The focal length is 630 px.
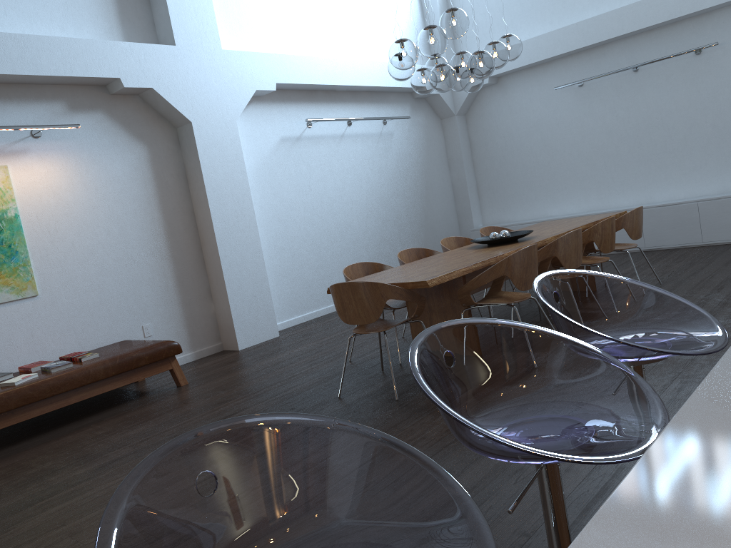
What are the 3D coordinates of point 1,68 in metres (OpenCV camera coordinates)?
(-3.12, -1.76, 5.43)

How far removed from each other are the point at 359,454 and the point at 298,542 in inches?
6.6

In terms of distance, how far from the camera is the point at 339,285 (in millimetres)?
4398

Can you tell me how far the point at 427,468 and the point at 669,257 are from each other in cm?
796

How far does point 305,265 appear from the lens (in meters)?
8.29

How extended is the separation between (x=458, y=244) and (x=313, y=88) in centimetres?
314

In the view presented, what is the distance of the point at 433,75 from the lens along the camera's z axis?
210 inches

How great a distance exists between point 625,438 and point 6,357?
5730mm

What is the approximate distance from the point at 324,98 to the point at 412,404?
574 cm

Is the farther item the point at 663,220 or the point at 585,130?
the point at 585,130

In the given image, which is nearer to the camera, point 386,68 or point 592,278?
point 592,278

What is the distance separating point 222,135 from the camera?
279 inches

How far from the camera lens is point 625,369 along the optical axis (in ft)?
4.61

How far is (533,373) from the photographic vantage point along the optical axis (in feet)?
4.94

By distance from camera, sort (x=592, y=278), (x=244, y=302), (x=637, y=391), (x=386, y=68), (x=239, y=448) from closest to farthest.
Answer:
(x=239, y=448), (x=637, y=391), (x=592, y=278), (x=244, y=302), (x=386, y=68)

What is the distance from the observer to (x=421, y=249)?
251 inches

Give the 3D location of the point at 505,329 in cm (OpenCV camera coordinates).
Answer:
(34, 13, 153)

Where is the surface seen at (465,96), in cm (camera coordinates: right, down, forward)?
(165, -292, 1042)

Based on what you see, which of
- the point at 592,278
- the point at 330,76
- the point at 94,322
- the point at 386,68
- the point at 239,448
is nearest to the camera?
the point at 239,448

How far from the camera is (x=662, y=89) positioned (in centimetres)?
875

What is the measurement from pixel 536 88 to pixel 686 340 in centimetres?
892

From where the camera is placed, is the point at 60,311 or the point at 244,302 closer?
the point at 60,311

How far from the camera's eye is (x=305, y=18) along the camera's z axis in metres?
8.59
